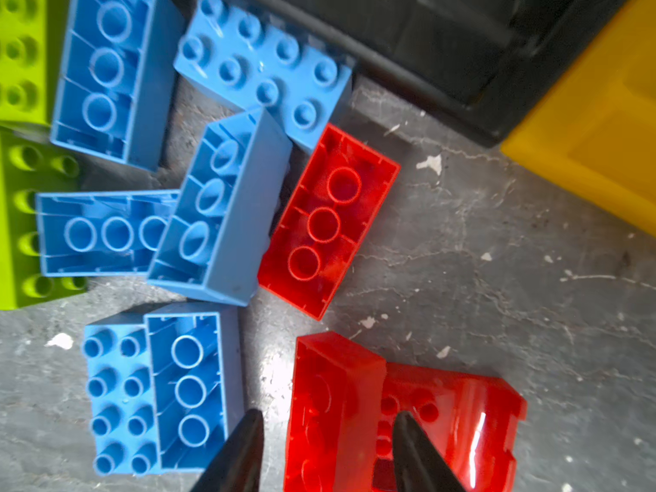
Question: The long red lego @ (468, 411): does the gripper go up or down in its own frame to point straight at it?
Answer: Move down.

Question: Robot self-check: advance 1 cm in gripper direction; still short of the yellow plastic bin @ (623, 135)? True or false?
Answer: true

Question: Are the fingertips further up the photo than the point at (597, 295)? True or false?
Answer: False.

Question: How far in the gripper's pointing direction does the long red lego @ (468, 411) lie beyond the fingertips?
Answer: 0.8 in ahead.

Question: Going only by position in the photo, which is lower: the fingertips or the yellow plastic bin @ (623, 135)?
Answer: In the photo, the fingertips appear lower than the yellow plastic bin @ (623, 135).

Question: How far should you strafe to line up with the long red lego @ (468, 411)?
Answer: It's 2.4 in right.

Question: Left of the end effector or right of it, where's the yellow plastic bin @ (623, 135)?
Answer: I'd say right.

